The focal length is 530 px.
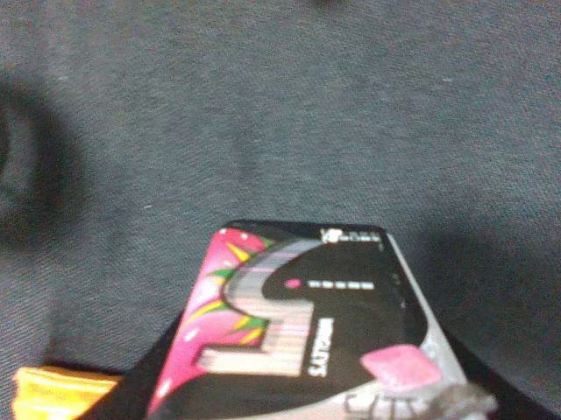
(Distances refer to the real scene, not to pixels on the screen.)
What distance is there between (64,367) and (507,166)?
0.244 metres

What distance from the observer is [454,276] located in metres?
0.256

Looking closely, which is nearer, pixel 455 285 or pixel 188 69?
pixel 188 69

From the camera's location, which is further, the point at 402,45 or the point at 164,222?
the point at 164,222

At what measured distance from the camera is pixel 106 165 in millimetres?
251

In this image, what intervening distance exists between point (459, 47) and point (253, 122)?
0.092 metres

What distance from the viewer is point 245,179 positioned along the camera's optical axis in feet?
0.813

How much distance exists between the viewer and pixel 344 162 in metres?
0.242

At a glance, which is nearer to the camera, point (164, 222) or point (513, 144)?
point (513, 144)

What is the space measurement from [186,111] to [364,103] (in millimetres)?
79

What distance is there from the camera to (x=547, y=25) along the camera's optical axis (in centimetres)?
21.9

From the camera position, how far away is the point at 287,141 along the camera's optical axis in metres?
0.241

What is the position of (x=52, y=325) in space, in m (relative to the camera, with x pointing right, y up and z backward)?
(-0.119, -0.059, -0.280)

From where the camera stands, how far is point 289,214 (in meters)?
0.252

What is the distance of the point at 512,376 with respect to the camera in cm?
26.9

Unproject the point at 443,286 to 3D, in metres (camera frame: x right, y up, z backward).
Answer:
(0.078, -0.036, -0.258)

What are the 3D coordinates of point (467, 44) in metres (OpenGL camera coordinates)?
(0.077, 0.069, -0.223)

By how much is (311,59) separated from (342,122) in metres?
0.030

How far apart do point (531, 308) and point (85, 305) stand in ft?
0.723

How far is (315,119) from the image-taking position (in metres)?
0.237

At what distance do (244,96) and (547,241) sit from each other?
153 millimetres
